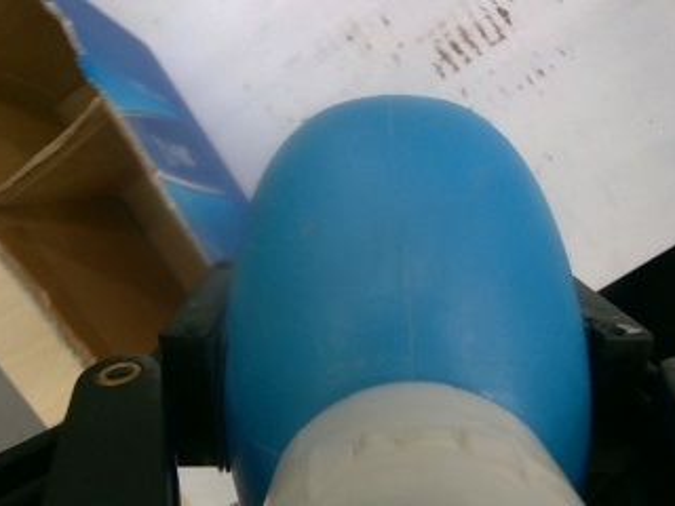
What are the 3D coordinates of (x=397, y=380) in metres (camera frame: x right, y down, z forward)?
(0.008, 0.017, 0.062)

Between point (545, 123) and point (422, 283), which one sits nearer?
point (422, 283)

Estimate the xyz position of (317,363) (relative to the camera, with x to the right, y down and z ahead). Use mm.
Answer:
(-3, 16, 65)

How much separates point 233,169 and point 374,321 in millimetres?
350

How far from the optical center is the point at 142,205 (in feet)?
1.313

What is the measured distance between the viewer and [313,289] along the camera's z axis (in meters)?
0.070

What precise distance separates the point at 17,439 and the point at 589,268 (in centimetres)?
141.2

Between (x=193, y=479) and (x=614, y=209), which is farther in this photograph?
(x=193, y=479)

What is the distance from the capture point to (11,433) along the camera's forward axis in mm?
1195

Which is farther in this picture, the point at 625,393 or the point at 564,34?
the point at 564,34

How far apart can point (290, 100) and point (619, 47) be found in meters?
0.269

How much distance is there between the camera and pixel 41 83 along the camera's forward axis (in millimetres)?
352

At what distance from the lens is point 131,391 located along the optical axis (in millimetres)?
64

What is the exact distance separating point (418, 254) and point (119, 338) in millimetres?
270

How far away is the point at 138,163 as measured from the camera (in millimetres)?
357

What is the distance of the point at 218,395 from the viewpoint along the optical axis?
0.248 ft

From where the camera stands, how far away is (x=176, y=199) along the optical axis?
24.0 cm
